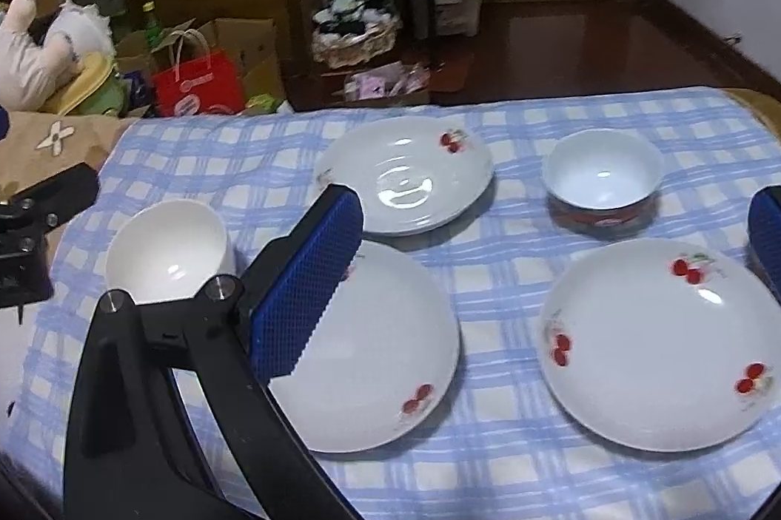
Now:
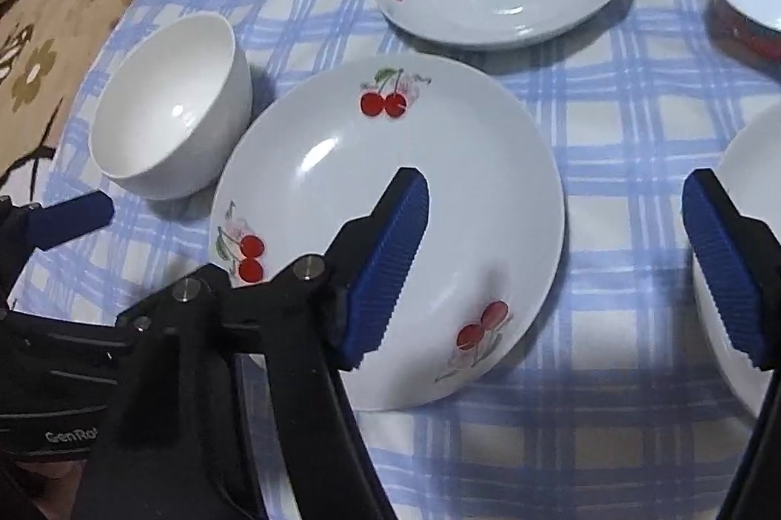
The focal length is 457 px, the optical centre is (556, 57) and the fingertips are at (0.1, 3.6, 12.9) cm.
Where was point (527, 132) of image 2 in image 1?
[430, 286]
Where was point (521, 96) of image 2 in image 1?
[424, 264]
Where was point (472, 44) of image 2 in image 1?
[387, 233]
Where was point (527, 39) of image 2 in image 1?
[424, 228]
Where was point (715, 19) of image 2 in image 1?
[551, 203]
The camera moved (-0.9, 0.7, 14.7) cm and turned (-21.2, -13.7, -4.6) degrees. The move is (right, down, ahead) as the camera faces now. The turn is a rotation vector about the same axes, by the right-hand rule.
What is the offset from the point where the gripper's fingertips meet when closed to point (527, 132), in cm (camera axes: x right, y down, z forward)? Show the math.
Match in image 1: (430, 286)
Lens distortion: too large to triangulate
Estimated depth: about 22.2 cm
Right of the camera = (x - centre x) * depth / focal length = (527 - 556) * 22.2 / 457 = -1.4 cm
Down from the camera = (y - centre y) * depth / focal length = (132 - 57) * 22.2 / 457 = 3.6 cm
From the fingertips = (right, down, depth) - fingertips = (-1.4, 3.6, 22.2) - (0.1, 3.6, 12.9) = (-1.5, 0.0, 9.3) cm
Between the fingers? no
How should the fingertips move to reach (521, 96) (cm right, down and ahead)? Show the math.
Match in image 1: (424, 264)
Lens distortion: too large to triangulate
Estimated depth: about 25.7 cm
Right of the camera = (x - centre x) * depth / focal length = (521 - 556) * 25.7 / 457 = -2.0 cm
Down from the camera = (y - centre y) * depth / focal length = (96 - 57) * 25.7 / 457 = 2.2 cm
From the fingertips = (right, down, depth) - fingertips = (-2.0, 2.2, 25.7) - (0.1, 3.6, 12.9) = (-2.1, -1.4, 12.8) cm
Between the fingers? no
